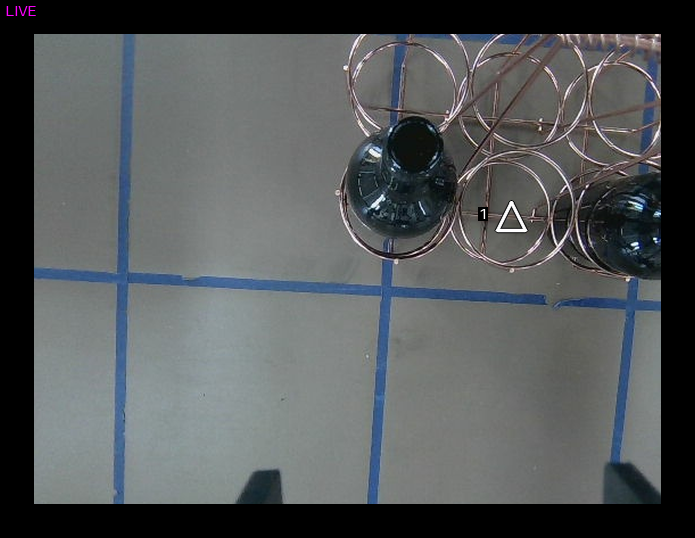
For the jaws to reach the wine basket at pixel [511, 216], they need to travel 9.0 centimetres right, 8.9 centimetres up and 34.1 centimetres forward.
